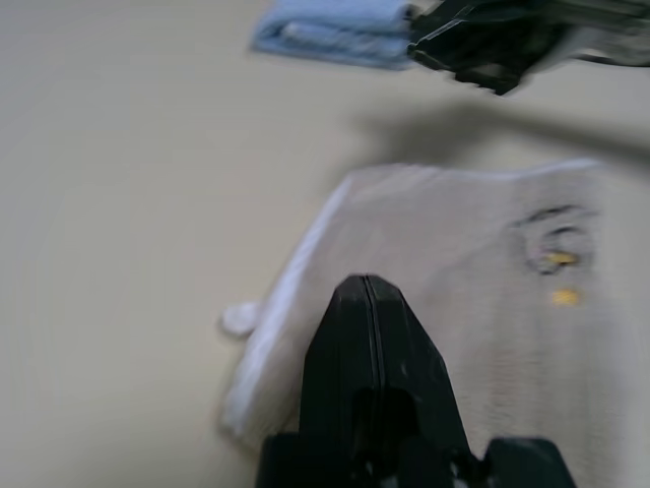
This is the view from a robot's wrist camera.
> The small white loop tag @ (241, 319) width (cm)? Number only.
1.8
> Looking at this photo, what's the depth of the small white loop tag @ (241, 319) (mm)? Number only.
194
